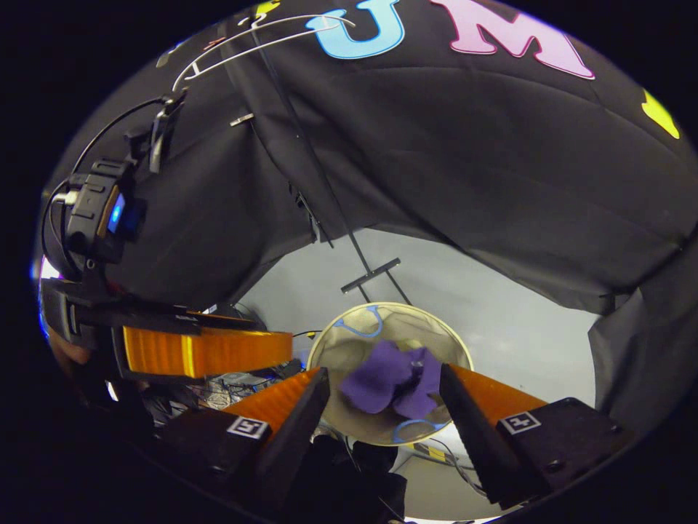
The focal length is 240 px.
The surface at (262, 300) is how far from the camera?
132.4 cm.
Please tell me the depth of the surface at (291, 98) as seen from the camera.
63.2 cm.
How far is the surface at (288, 220) located from the surface at (467, 285)?
91.5 cm.
what is distance of the surface at (288, 220) to the camera
117.2 cm.
distance from the surface at (548, 252) to the surface at (262, 300)?
142.4 cm.
Nearer to camera: the surface at (566, 173), or the surface at (467, 285)?
The surface at (566, 173).
How far off is the surface at (566, 173) from the surface at (291, 98)?
89.7 cm.
